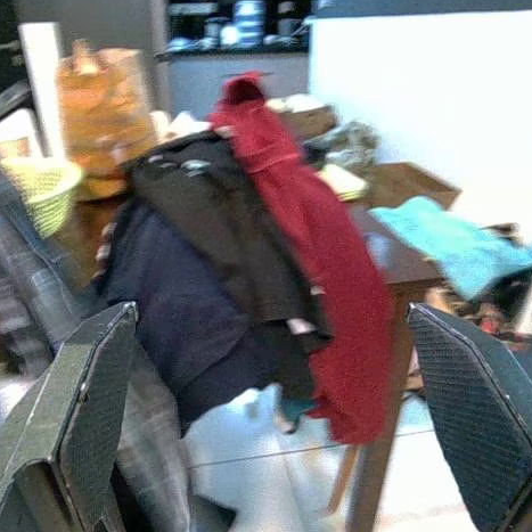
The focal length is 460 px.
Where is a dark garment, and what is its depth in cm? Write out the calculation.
Position in the image: (191, 178)
Endpoints: (162, 145), (330, 332)
Apparent span = sqrt((330 - 162)^2 + (332 - 145)^2) = 251 px
Actual span ≈ 32.9 cm
Depth = focal length * actual span / apparent span = 460 * 32.9 / 251 = 60.3 cm
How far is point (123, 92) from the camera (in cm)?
83.1
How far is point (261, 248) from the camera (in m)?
0.524
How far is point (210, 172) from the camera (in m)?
0.574
